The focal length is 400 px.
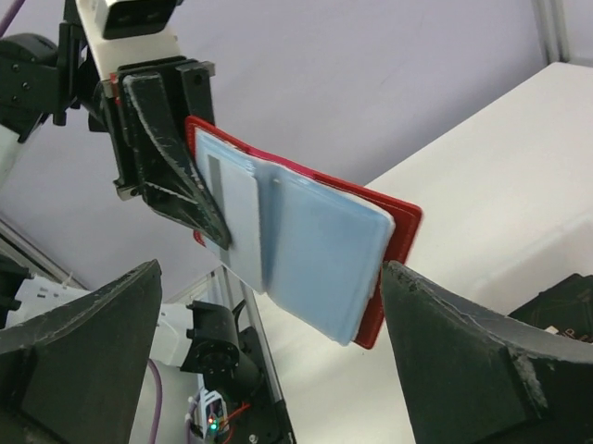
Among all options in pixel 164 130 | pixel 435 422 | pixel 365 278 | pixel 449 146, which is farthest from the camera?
pixel 449 146

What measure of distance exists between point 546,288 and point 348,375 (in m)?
0.25

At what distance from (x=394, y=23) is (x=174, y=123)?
56.7cm

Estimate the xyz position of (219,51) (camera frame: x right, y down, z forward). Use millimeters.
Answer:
(-125, -275, 636)

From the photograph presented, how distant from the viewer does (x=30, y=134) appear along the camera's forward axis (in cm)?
32.0

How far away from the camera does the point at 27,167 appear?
0.64m

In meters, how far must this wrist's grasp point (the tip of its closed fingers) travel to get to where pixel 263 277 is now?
0.11

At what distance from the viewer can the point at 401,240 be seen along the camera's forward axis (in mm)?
197

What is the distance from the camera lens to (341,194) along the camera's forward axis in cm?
19.9

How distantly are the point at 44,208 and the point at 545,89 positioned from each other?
90.5 centimetres

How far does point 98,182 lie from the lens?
684 millimetres

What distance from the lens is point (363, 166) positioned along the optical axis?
31.86 inches

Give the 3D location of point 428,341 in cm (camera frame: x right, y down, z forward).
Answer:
(3.3, 3.1, 10.4)

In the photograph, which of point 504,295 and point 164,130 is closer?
point 164,130

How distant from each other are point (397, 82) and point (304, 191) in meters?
0.61

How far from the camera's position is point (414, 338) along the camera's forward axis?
0.11 meters

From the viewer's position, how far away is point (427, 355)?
105mm

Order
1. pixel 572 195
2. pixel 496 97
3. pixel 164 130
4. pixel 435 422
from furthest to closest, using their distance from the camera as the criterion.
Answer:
1. pixel 496 97
2. pixel 572 195
3. pixel 164 130
4. pixel 435 422

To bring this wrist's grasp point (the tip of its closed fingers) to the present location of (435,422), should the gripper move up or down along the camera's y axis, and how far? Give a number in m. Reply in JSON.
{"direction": "down", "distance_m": 0.032}

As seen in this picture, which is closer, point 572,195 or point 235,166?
point 235,166

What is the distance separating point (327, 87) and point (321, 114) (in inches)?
1.89

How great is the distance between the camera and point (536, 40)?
776mm

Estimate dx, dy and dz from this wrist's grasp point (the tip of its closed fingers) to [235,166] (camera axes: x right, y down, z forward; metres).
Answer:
(-0.025, -0.049, 0.079)

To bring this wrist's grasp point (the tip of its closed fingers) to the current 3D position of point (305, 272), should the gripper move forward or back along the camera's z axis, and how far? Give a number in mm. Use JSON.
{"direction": "forward", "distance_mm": 82}

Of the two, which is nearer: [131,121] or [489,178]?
[131,121]

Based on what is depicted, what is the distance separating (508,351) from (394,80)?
2.426ft

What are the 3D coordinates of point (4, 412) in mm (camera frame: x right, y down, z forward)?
(-46, 30, 60)
